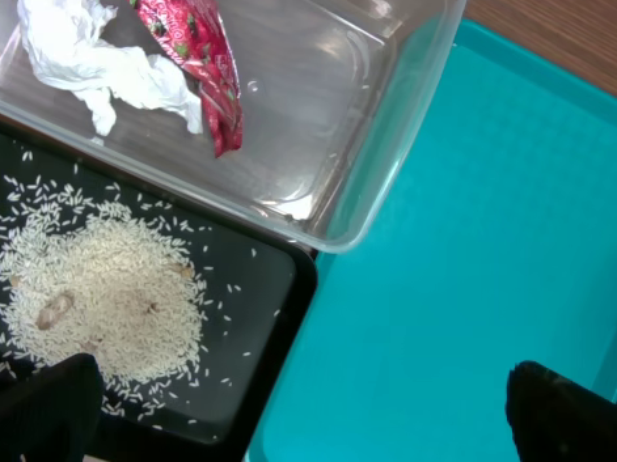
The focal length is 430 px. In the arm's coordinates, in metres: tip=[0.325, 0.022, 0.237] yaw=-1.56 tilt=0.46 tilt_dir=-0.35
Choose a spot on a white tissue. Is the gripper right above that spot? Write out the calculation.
White tissue: at (91, 68)
Going straight down, the gripper lands at: (253, 261)
Offset right in the image ≈ -0.107 m
Offset up in the image ≈ 0.129 m
Image right, in the arm's axes = (cos(yaw), sin(yaw)) = (cos(-1.56), sin(-1.56)) = (0.011, -1.000)
Image up, in the arm's axes = (-sin(yaw), cos(yaw)) = (1.000, 0.011)
Move = offset right × image right + offset up × image up = -0.107 × (0.011, -1.000) + 0.129 × (1.000, 0.011) = (0.128, 0.108) m
Goal = tip + move = (0.325, 0.022) + (0.128, 0.108) = (0.453, 0.130) m
Distance to move = √(0.128² + 0.108²) = 0.167 m
Lined up (within 0.02 m)? 0.167 ≥ 0.02, so no
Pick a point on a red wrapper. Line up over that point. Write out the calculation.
Red wrapper: at (178, 12)
Going straight down, the gripper lands at: (253, 261)
Offset right in the image ≈ -0.052 m
Offset up in the image ≈ 0.171 m
Image right, in the arm's axes = (cos(yaw), sin(yaw)) = (cos(-1.56), sin(-1.56)) = (0.011, -1.000)
Image up, in the arm's axes = (-sin(yaw), cos(yaw)) = (1.000, 0.011)
Move = offset right × image right + offset up × image up = -0.052 × (0.011, -1.000) + 0.171 × (1.000, 0.011) = (0.170, 0.054) m
Goal = tip + move = (0.325, 0.022) + (0.170, 0.054) = (0.495, 0.076) m
Distance to move = √(0.170² + 0.054²) = 0.178 m
Lined up before the move (within 0.02 m)? 0.178 ≥ 0.02, so no
